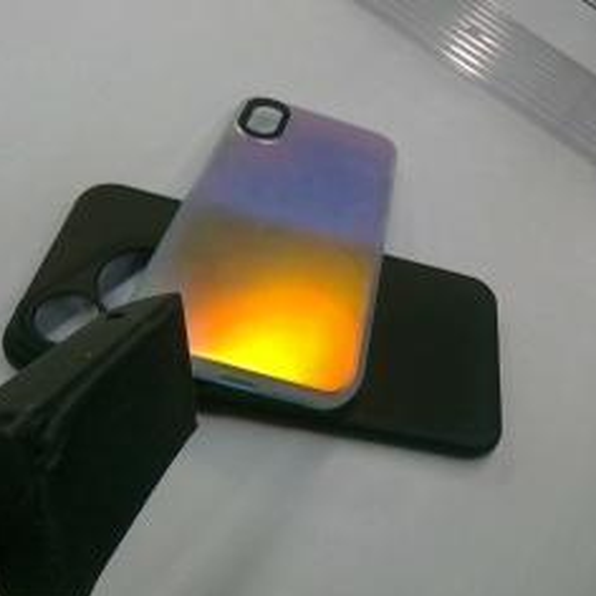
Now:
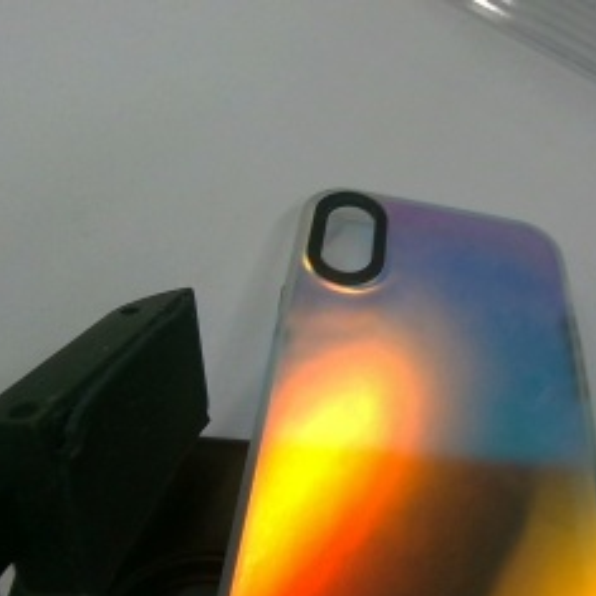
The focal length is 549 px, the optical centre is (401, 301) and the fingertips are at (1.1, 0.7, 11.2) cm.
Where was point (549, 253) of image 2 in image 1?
[389, 149]
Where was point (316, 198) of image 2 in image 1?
[248, 99]
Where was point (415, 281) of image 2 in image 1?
[302, 145]
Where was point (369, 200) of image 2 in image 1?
[282, 105]
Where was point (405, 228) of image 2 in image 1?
[301, 121]
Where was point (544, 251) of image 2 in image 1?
[386, 147]
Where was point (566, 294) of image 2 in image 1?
[393, 169]
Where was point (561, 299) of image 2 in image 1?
[389, 170]
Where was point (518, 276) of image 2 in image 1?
[365, 155]
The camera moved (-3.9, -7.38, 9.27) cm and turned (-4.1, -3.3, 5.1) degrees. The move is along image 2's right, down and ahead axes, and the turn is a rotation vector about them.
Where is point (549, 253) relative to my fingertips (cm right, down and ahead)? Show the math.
Same point in image 1: (389, 149)
Lens distortion: small
Without the rotation = (389, 149) rotated by (4.1, 3.3, -5.1) degrees = (405, 106)
Disparity in y = 106 - 253 = -147 px
Pixels from centre = 106 - 301 = -195 px
Depth = (focal length × move down - pixels from centre × move ahead) / disparity = (549 × (-7.38) - (-195) × 9.27) / (-147) = (-4051.62 - (-1807.65)) / (-147) = -2243.97 / (-147) = 15.3 cm
Right of the camera = (x - centre x) × depth / focal length = (549 - 401) × 15.3 / 549 = 4.1 cm
Down from the camera = (y - centre y) × depth / focal length = (253 - 301) × 15.3 / 549 = -1.3 cm
Offset = (right, down, depth) - fingertips = (4.1, -1.3, 15.3) - (1.1, 0.7, 11.2) = (3.0, -2.0, 4.1) cm
Between the fingers? no
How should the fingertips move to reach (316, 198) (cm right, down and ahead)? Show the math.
Same point in image 1: (248, 99)
Lens distortion: small
Without the rotation = (248, 99) rotated by (4.1, 3.3, -5.1) degrees = (258, 70)
Disparity in y = 70 - 198 = -128 px
Pixels from centre = 70 - 301 = -231 px
Depth = (focal length × move down - pixels from centre × move ahead) / disparity = (549 × (-7.38) - (-231) × 9.27) / (-128) = (-4051.62 - (-2141.37)) / (-128) = -1910.25 / (-128) = 14.9 cm
Right of the camera = (x - centre x) × depth / focal length = (316 - 401) × 14.9 / 549 = -2.3 cm
Down from the camera = (y - centre y) × depth / focal length = (198 - 301) × 14.9 / 549 = -2.8 cm
Offset = (right, down, depth) - fingertips = (-2.3, -2.8, 14.9) - (1.1, 0.7, 11.2) = (-3.4, -3.5, 3.7) cm
Between the fingers? no
